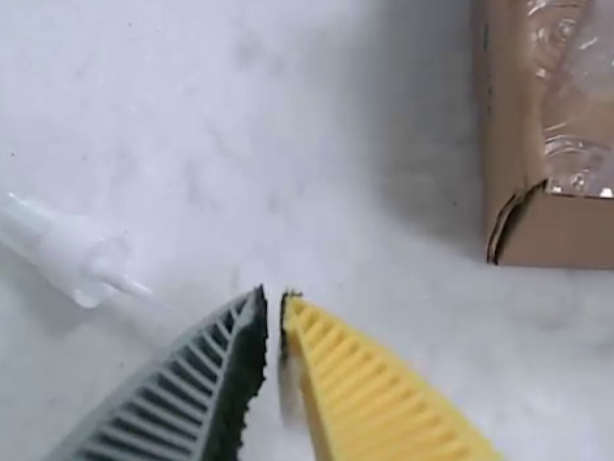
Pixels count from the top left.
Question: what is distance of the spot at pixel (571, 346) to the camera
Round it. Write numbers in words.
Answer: seventeen centimetres

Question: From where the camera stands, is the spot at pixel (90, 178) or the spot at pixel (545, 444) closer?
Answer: the spot at pixel (545, 444)

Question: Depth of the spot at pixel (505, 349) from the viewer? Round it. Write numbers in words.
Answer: eighteen centimetres

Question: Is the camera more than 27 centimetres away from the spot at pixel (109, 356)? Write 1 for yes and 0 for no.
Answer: 0

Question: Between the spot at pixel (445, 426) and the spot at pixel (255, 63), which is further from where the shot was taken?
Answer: the spot at pixel (255, 63)

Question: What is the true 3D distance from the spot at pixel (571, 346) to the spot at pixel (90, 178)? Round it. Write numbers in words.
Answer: sixteen centimetres

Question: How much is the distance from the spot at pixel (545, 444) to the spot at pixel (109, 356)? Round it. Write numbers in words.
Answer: thirteen centimetres

